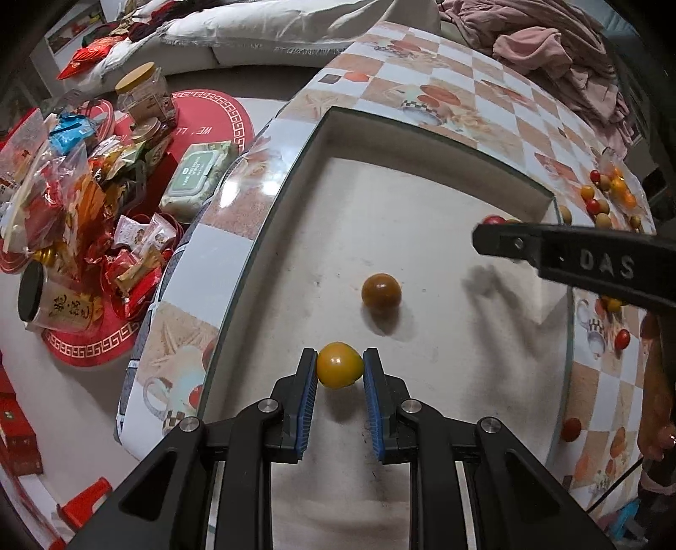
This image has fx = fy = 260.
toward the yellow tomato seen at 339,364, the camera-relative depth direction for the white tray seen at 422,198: closer
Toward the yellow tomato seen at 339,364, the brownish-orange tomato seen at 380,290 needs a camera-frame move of 2.2 centimeters left, 3.1 centimeters down and 3.1 centimeters back.
